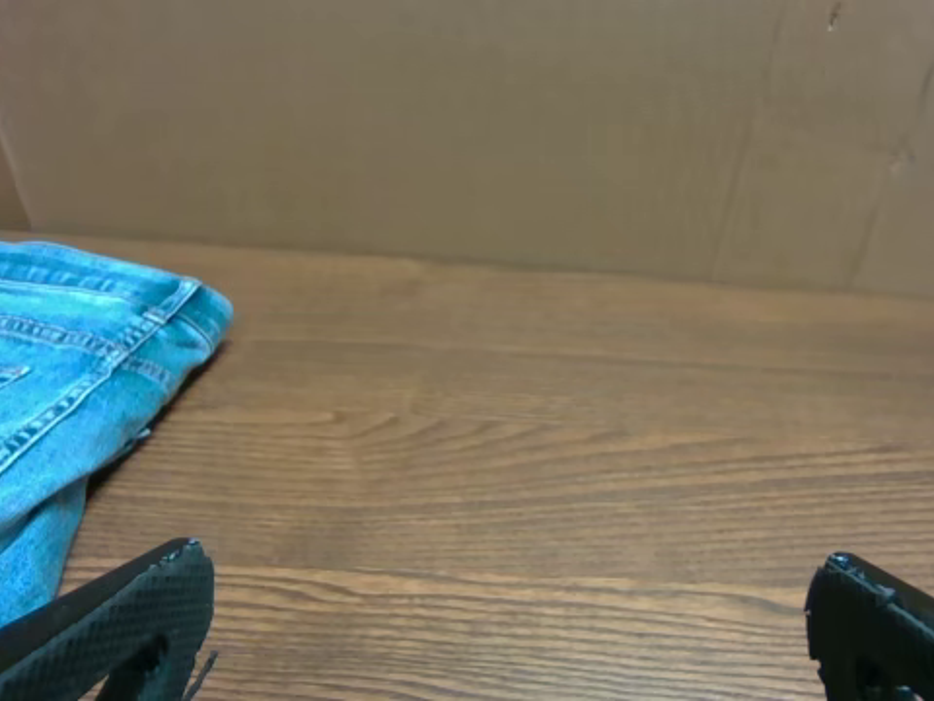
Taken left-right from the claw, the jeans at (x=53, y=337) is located 26.5 centimetres left.
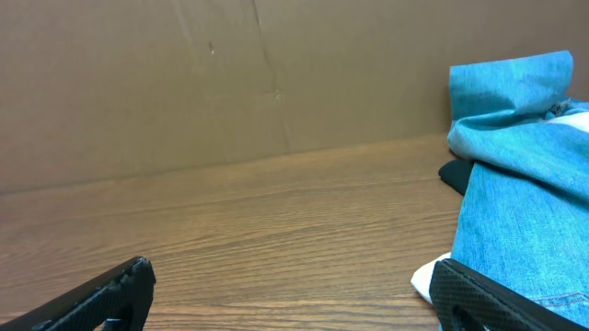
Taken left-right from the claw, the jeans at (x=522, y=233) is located 22.7 centimetres right.
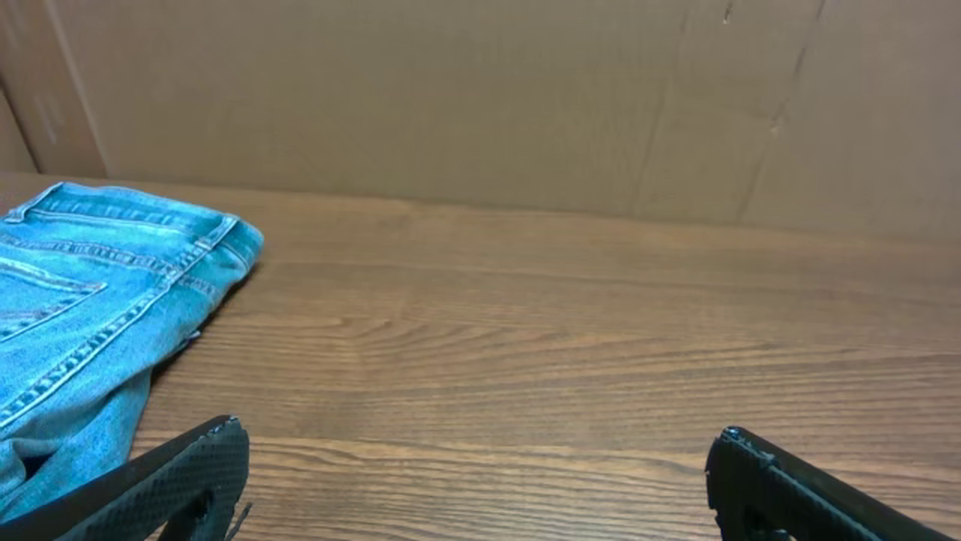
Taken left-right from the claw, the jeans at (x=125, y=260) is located 26.5 centimetres left.
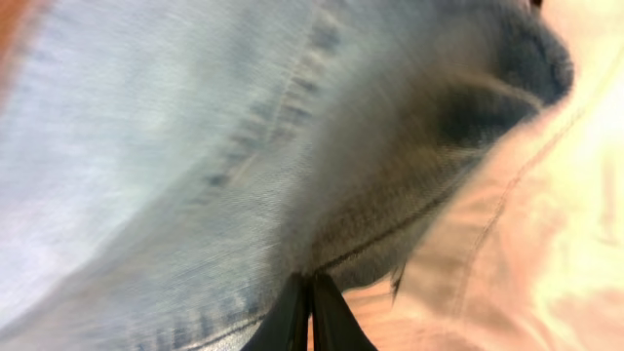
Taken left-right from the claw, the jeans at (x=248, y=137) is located 3.1 centimetres left.
